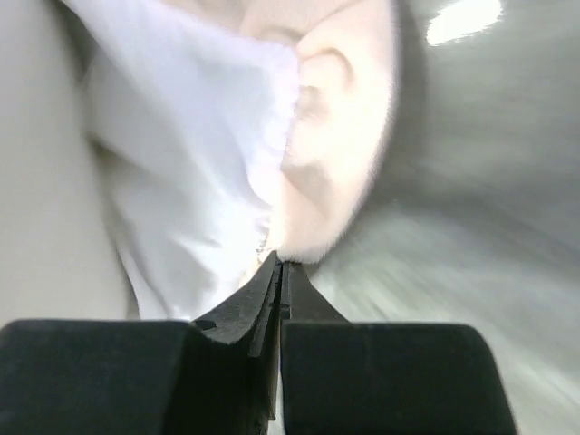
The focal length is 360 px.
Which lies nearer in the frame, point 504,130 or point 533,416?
point 504,130

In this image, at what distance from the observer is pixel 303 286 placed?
0.334 feet

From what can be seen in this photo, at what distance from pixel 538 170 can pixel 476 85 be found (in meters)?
0.036

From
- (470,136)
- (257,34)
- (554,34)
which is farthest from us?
(257,34)

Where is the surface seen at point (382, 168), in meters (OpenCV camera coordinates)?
(0.038, -0.021, 0.159)

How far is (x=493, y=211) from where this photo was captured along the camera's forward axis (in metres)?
0.136

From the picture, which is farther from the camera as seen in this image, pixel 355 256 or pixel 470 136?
pixel 355 256

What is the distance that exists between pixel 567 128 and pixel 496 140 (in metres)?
0.021

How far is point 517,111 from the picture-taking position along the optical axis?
0.118 meters

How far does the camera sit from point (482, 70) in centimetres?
11.9

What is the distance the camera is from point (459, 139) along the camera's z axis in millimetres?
133

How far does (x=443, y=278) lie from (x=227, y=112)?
139mm

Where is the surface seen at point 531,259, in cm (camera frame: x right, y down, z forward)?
(8.9, 1.7, 13.5)

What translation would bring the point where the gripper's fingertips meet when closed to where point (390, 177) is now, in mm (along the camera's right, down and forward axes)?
(47, -36, 9)

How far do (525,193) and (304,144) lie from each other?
0.296ft

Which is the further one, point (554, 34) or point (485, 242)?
point (485, 242)

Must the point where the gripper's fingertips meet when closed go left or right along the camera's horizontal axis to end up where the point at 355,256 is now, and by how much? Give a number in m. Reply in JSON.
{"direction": "right", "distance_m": 0.037}

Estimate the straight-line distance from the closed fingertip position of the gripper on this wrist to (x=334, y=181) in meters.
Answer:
0.042

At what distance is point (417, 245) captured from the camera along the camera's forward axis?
0.164m

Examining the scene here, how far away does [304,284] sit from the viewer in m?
0.105

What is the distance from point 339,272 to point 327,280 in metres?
0.012

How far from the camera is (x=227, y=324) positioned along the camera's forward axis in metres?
0.075

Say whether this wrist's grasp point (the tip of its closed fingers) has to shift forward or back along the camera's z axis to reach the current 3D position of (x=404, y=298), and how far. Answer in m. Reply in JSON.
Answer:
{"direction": "forward", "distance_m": 0.033}

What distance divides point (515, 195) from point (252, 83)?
12.5 centimetres

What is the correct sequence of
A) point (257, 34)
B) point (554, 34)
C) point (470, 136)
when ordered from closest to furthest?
1. point (554, 34)
2. point (470, 136)
3. point (257, 34)

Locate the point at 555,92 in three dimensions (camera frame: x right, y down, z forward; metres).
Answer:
(0.080, -0.038, 0.109)

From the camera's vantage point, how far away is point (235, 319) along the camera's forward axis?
79mm
